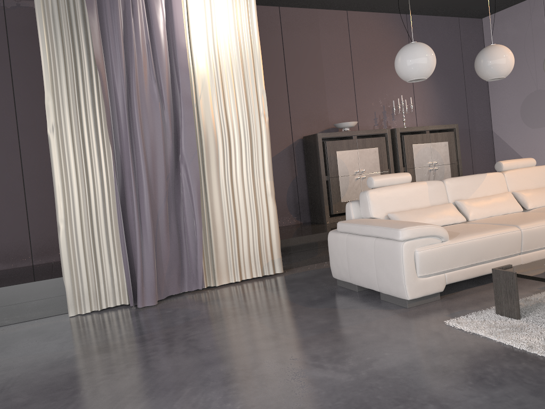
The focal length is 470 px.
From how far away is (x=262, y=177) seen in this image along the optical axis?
14.5 ft

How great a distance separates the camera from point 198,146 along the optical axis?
4164 mm

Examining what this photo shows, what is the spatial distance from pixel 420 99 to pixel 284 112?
2181 mm

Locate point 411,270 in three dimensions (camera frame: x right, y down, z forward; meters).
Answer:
(0.90, 0.58, 3.05)

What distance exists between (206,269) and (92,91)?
178cm

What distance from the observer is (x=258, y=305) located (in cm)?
350

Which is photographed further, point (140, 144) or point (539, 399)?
point (140, 144)

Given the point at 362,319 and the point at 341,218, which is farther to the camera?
the point at 341,218

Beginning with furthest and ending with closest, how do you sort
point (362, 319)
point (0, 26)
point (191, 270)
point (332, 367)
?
1. point (0, 26)
2. point (191, 270)
3. point (362, 319)
4. point (332, 367)

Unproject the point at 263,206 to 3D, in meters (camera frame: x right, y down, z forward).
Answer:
(-0.08, 0.24, 4.41)

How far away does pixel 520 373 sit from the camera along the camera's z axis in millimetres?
2038

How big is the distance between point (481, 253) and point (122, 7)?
10.9 ft

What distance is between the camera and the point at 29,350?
118 inches

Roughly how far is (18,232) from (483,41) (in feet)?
22.5

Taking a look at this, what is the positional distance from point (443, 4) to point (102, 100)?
15.8ft

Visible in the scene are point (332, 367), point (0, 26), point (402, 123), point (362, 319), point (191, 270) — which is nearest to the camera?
point (332, 367)

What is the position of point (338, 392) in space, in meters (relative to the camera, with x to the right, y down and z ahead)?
(0.29, 0.91, 2.03)

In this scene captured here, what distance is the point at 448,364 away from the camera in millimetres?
2192

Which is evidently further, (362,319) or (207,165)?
(207,165)

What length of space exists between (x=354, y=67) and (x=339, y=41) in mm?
394

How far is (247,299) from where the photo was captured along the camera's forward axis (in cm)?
369

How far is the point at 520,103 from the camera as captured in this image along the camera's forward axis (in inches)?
269

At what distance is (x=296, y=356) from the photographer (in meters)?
2.47
